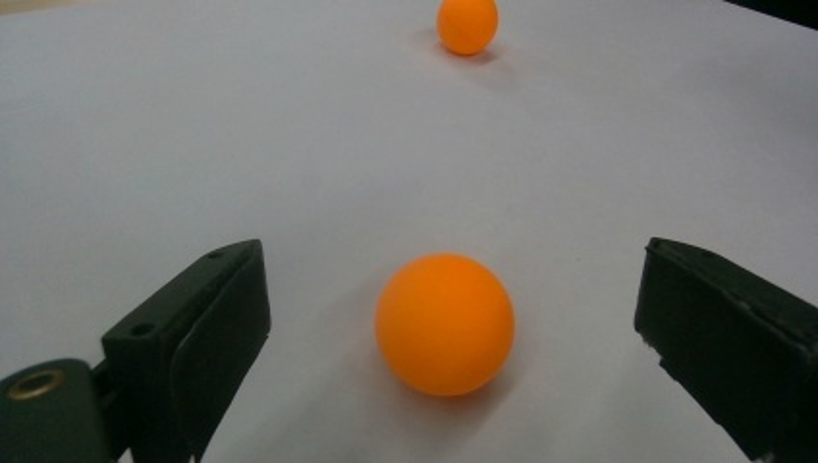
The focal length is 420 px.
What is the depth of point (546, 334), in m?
0.15
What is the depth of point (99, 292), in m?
0.14
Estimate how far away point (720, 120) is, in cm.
25.8
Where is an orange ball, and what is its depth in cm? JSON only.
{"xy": [444, 315], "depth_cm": 10.7}
